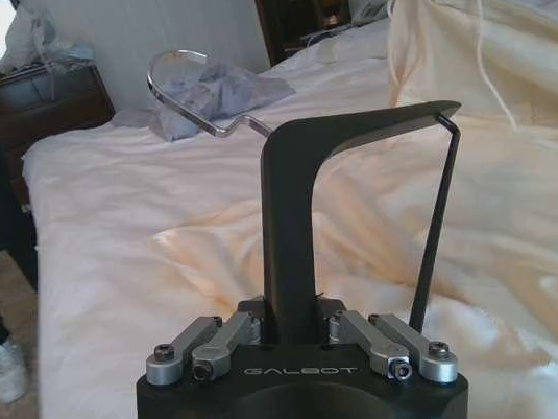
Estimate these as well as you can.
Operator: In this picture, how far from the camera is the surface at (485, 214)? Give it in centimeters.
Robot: about 39.5 centimetres
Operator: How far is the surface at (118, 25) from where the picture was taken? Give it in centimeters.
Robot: about 309.0 centimetres
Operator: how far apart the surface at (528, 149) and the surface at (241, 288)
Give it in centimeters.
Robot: about 35.1 centimetres
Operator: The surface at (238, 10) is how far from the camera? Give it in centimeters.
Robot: about 355.8 centimetres
